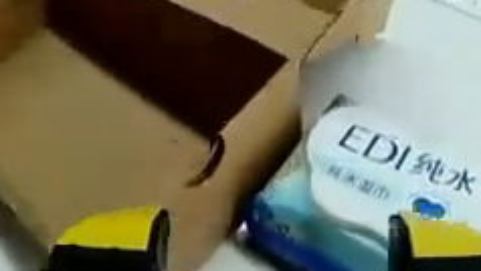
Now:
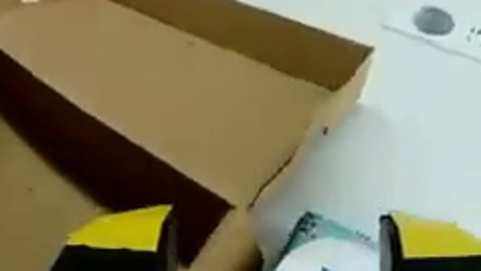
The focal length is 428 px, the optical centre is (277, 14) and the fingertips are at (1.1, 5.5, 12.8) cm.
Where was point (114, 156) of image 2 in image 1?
[178, 45]
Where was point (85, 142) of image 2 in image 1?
[147, 42]
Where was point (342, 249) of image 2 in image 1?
[369, 114]
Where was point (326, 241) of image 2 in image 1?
[355, 108]
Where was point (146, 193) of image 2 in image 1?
[209, 64]
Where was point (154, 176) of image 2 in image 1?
[219, 44]
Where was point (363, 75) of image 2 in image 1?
[385, 9]
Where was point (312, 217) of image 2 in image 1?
[343, 98]
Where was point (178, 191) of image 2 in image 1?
[239, 52]
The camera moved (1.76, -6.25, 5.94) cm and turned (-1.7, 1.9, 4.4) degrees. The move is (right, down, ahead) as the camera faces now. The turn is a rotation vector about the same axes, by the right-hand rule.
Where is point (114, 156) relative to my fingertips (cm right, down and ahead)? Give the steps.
Same point in image 1: (178, 45)
Lens distortion: too large to triangulate
Depth by eye ≈ 22.4 cm
Right of the camera ≈ -9.4 cm
Down from the camera ≈ 8.2 cm
From the fingertips = (right, down, depth) - fingertips = (-9.4, 8.2, 22.4) - (1.1, 5.5, 12.8) = (-10.5, 2.7, 9.6) cm
Between the fingers? no
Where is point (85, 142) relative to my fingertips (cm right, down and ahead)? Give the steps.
Same point in image 1: (147, 42)
Lens distortion: too large to triangulate
Depth by eye ≈ 24.4 cm
Right of the camera ≈ -12.2 cm
Down from the camera ≈ 8.1 cm
From the fingertips = (right, down, depth) - fingertips = (-12.2, 8.1, 24.4) - (1.1, 5.5, 12.8) = (-13.3, 2.6, 11.6) cm
Between the fingers? no
